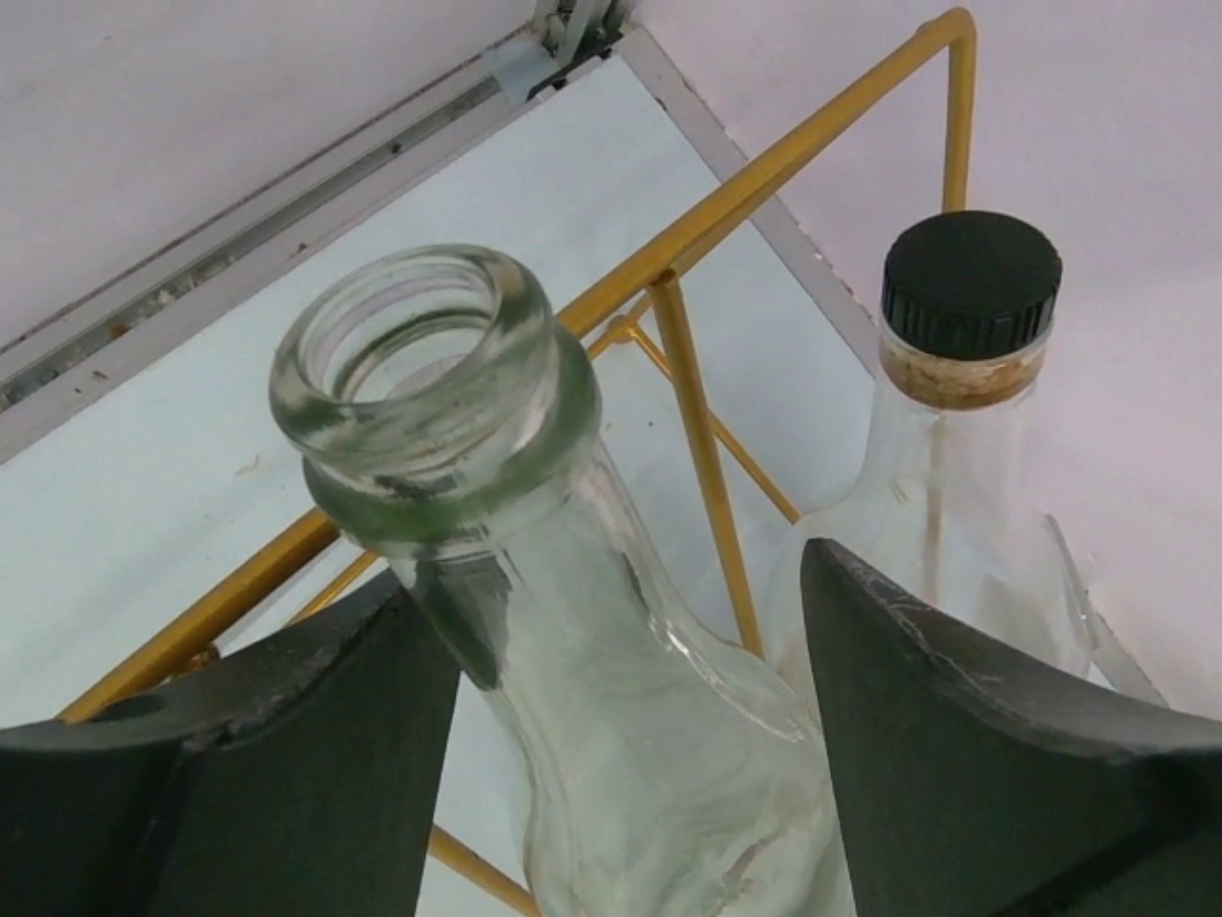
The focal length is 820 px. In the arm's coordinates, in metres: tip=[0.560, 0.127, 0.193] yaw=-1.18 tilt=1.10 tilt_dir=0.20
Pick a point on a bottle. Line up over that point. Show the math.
Bottle: at (930, 516)
Going straight down, the gripper lands at: (475, 587)
Error right in the picture ~ 0.070 m
Error up in the picture ~ 0.010 m
Picture right, in the arm's axes = (cos(yaw), sin(yaw)) = (cos(-1.18), sin(-1.18)) = (0.381, -0.925)
Picture up, in the arm's axes = (-sin(yaw), cos(yaw)) = (0.925, 0.381)
Move = error right * picture right + error up * picture up = 0.070 * (0.381, -0.925) + 0.010 * (0.925, 0.381) = (0.036, -0.061) m
Goal = tip + move = (0.560, 0.127) + (0.036, -0.061) = (0.596, 0.066) m
Length of the move = sqrt(0.036**2 + (-0.061)**2) = 0.071 m
Lined up before the move (within 0.02 m)? 0.071 >= 0.02, so no
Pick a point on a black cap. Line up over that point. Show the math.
Black cap: at (976, 266)
Going straight down, the gripper lands at: (475, 587)
Error right in the picture ~ 0.047 m
Error up in the picture ~ 0.046 m
Picture right, in the arm's axes = (cos(yaw), sin(yaw)) = (cos(-1.18), sin(-1.18)) = (0.381, -0.925)
Picture up, in the arm's axes = (-sin(yaw), cos(yaw)) = (0.925, 0.381)
Move = error right * picture right + error up * picture up = 0.047 * (0.381, -0.925) + 0.046 * (0.925, 0.381) = (0.060, -0.026) m
Goal = tip + move = (0.560, 0.127) + (0.060, -0.026) = (0.620, 0.101) m
Length of the move = sqrt(0.060**2 + (-0.026)**2) = 0.065 m
Lined up before the move (within 0.02 m)? 0.065 >= 0.02, so no
